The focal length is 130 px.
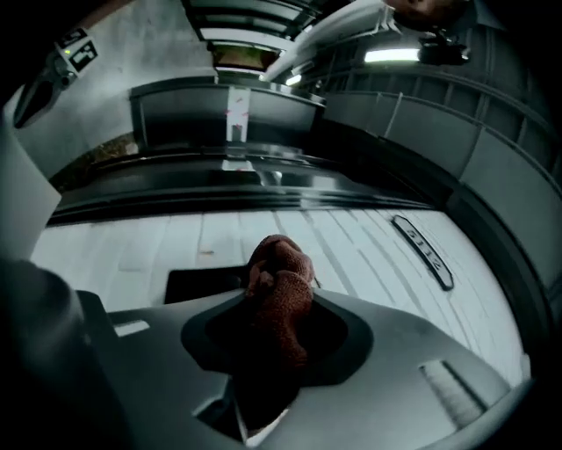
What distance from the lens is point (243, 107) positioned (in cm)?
134.0

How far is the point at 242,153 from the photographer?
39.21 inches

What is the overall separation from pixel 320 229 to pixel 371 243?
4.67 inches

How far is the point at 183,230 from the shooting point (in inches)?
7.12

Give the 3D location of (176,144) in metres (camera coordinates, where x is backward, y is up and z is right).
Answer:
(-1.344, 1.044, -1.395)

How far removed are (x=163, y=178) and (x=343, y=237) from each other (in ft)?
1.20

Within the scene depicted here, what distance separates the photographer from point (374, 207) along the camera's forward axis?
0.36m

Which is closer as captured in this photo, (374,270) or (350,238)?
(374,270)

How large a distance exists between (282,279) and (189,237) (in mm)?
166

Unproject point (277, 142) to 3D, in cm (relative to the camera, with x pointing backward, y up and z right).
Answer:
(-181.0, 119.7, -4.2)

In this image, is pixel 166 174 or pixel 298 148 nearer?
pixel 166 174

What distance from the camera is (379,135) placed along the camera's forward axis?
1347 mm

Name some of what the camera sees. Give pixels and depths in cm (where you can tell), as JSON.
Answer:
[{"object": "oval plate", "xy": [421, 250]}, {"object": "cloth", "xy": [278, 291], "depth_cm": 7.9}]

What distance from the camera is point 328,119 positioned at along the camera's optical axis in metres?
2.17

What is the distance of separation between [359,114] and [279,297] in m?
2.52

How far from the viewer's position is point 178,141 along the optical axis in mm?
1331

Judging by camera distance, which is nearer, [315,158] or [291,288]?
[291,288]

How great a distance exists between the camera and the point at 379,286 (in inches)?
6.76
